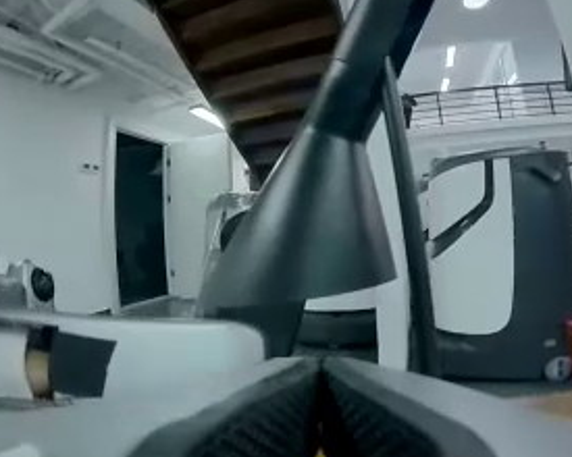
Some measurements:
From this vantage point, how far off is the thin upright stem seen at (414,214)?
16.1 cm or so.

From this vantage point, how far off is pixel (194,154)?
383.6 cm or so.

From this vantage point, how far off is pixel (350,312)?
193.2 cm or so.

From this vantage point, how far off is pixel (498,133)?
577.0 cm or so.

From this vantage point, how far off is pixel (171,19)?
204.0 cm or so.

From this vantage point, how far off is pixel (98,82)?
297.0 cm or so.

